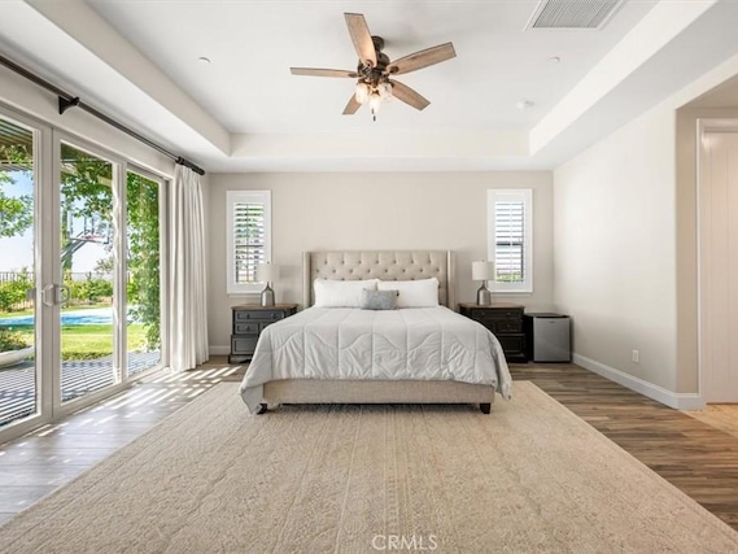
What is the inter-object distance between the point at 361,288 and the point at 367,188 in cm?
161

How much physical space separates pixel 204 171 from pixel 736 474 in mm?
6172

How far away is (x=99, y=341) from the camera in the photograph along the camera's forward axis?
153 inches

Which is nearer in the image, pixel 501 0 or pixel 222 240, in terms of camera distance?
pixel 501 0

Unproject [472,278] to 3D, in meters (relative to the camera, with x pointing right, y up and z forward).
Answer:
(1.46, -0.02, 5.45)

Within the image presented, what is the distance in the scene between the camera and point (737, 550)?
1.57 meters

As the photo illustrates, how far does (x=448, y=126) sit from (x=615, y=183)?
2.00 metres

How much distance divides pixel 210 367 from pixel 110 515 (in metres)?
3.23

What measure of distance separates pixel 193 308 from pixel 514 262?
14.6 feet

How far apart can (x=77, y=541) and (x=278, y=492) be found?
0.85 m

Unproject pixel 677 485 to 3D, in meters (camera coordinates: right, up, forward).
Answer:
(1.68, -1.14, 2.08)

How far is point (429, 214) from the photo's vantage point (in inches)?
224

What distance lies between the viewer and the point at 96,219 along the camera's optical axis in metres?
3.83

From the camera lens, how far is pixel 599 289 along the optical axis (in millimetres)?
4481

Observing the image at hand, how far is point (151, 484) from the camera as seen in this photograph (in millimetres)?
2170

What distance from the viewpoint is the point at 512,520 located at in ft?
5.85

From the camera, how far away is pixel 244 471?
2.30m

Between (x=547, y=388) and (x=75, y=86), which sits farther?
(x=547, y=388)

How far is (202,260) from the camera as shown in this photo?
542 cm

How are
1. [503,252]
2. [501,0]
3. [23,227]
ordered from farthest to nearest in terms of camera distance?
[503,252] > [23,227] > [501,0]

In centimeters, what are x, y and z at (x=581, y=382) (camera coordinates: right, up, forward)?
(230, -114, 417)

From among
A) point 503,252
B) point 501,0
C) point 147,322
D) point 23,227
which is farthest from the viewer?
point 503,252

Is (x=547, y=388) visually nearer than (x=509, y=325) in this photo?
Yes
